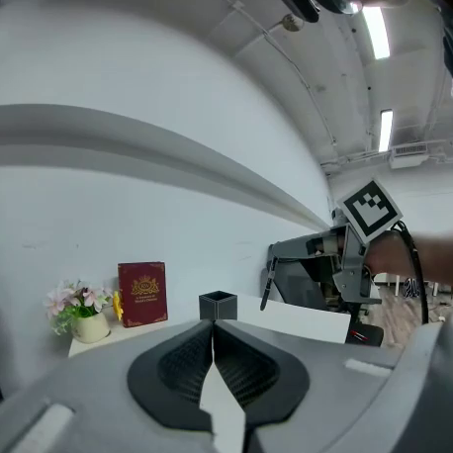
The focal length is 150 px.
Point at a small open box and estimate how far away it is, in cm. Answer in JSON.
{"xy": [217, 306], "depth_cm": 39.3}
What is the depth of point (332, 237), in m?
0.17
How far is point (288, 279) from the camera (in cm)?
105.6
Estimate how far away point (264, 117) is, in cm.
105.4
